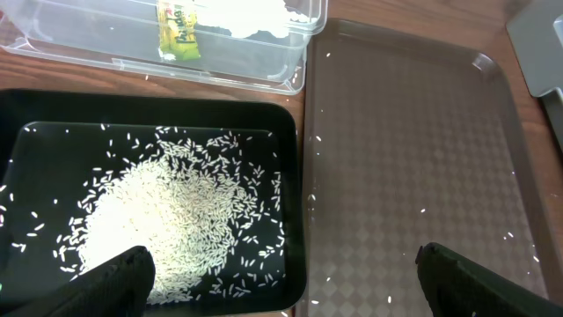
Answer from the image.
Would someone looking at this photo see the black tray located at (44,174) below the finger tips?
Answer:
no
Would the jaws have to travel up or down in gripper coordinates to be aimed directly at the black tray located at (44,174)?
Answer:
down
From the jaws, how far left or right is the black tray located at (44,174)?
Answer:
217 mm left
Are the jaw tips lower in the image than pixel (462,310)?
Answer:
no
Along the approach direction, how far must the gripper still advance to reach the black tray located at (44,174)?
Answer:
153 mm
